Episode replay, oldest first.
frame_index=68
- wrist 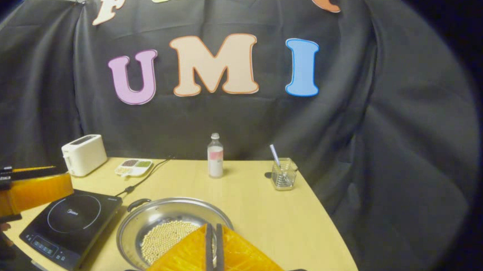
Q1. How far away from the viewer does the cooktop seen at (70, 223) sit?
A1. 10 inches

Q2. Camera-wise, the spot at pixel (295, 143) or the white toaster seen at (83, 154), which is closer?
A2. The white toaster seen at (83, 154)

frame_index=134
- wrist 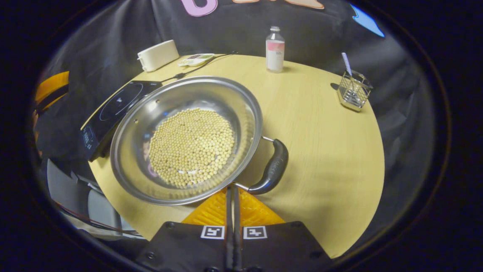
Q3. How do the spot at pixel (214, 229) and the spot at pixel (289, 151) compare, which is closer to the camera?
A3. The spot at pixel (214, 229)

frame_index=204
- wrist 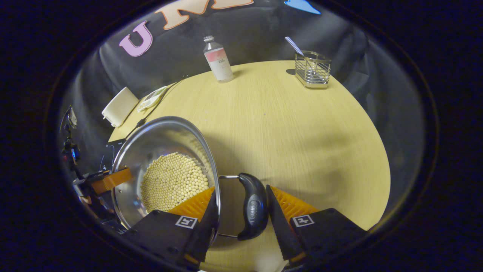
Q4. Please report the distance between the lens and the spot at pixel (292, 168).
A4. 7 inches

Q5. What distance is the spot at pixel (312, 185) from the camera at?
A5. 6 inches

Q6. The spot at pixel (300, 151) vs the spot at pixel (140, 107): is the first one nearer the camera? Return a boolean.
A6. True

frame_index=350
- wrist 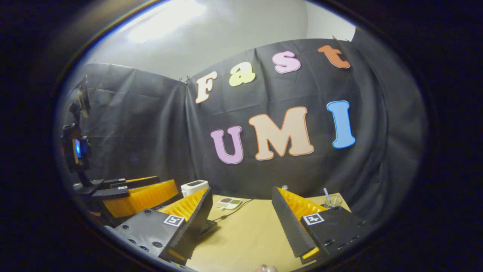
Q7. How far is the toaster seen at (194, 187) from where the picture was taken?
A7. 29 inches

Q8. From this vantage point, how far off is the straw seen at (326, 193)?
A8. 18 inches

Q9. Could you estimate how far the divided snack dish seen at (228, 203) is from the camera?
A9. 28 inches

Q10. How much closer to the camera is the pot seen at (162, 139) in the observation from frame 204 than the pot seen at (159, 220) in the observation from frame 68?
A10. 8 inches

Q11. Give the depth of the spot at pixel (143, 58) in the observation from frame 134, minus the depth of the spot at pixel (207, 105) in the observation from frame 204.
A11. 5 inches

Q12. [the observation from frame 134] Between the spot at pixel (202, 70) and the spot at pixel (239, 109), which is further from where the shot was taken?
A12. The spot at pixel (202, 70)

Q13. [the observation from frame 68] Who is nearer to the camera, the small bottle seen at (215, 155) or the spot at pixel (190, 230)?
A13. The spot at pixel (190, 230)

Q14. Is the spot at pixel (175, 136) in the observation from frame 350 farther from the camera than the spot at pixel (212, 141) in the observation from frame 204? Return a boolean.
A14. True

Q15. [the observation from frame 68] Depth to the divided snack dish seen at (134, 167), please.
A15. 28 inches

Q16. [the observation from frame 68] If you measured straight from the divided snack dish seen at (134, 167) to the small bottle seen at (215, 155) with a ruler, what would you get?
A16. 16 inches

